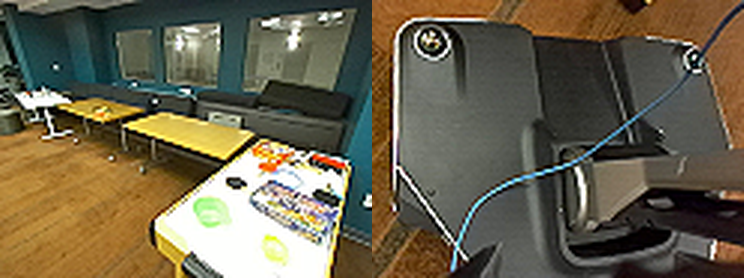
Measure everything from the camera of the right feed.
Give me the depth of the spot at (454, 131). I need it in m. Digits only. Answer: 0.399
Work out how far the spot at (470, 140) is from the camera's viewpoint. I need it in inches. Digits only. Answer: 15.8
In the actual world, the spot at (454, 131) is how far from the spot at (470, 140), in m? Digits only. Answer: 0.026
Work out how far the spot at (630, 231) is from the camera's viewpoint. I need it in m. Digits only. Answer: 0.475
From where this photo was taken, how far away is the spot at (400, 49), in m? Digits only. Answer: 0.397
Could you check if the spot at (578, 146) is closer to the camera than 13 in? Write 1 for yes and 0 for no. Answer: 0
